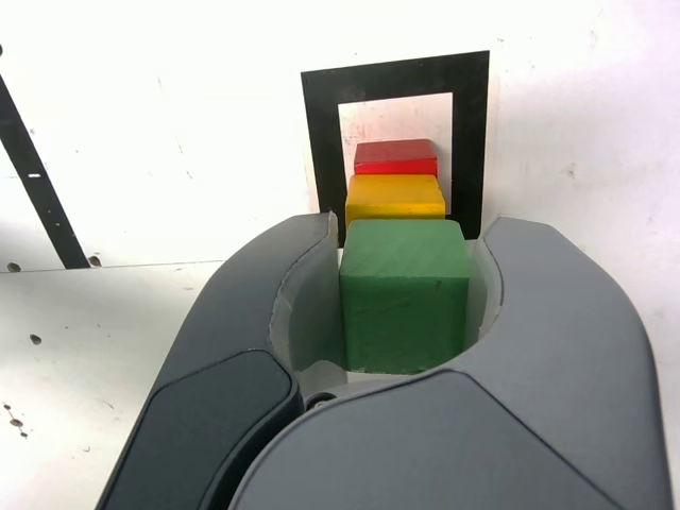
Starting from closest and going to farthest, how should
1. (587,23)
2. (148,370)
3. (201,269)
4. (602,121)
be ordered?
(587,23) < (602,121) < (201,269) < (148,370)

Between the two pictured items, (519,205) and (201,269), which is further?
(201,269)

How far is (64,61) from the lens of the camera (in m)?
0.23

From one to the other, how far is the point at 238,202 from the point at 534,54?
18.2 cm

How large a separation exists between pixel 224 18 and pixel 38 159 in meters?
0.15

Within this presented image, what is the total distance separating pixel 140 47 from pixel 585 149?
9.76 inches

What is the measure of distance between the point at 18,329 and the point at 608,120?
431mm

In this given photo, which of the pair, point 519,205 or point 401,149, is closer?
point 401,149

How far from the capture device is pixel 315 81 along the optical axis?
8.71 inches

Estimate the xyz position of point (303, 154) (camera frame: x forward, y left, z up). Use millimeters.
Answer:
(241, 19, 59)

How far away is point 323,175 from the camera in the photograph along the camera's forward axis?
0.805 feet

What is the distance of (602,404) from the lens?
5.6cm

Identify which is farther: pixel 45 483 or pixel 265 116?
pixel 45 483

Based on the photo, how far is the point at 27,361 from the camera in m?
0.34

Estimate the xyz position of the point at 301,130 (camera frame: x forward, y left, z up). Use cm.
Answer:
(23.4, 2.0, 7.1)

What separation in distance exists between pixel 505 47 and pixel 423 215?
0.11 meters

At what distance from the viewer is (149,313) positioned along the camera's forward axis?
0.31 meters

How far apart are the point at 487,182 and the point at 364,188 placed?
91 mm

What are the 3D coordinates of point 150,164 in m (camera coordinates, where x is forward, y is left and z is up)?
(0.251, 0.113, 0.056)

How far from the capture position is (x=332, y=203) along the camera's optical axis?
0.25 m

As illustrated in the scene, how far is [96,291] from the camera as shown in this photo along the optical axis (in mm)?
301

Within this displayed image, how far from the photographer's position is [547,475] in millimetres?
49

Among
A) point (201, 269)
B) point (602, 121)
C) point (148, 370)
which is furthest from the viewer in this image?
point (148, 370)
